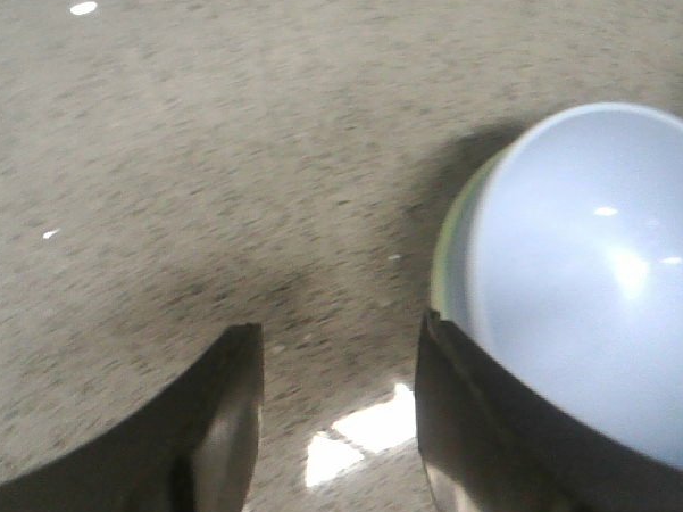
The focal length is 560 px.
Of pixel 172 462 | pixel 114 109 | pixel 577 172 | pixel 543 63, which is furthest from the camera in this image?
pixel 543 63

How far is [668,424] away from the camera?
0.221 m

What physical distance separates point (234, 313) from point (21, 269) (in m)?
0.088

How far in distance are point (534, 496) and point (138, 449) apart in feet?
0.160

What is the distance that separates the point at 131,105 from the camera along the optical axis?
0.801 feet

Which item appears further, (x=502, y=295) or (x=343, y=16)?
(x=343, y=16)

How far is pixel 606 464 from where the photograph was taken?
68mm

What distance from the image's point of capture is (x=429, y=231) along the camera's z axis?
0.823 ft

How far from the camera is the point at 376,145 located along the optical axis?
0.832 ft

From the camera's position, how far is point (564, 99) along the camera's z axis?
0.267 m

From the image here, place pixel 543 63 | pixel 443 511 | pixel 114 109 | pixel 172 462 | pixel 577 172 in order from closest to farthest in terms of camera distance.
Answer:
pixel 172 462 → pixel 443 511 → pixel 577 172 → pixel 114 109 → pixel 543 63

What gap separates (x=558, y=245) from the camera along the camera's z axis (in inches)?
9.62

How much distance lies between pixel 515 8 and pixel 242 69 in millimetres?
137

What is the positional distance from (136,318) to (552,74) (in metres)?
0.221

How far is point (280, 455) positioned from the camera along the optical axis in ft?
0.761

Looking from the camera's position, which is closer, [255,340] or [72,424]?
[255,340]

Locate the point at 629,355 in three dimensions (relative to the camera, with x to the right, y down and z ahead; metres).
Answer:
(0.123, 0.042, 0.242)

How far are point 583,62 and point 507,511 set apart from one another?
0.252 meters

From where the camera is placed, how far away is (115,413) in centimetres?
22.7

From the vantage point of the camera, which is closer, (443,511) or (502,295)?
(443,511)

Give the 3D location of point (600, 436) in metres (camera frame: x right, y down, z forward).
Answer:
(0.034, 0.023, 0.075)

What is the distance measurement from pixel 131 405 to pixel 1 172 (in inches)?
4.40

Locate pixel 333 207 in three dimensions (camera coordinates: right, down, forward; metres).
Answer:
(-0.004, -0.022, 0.248)
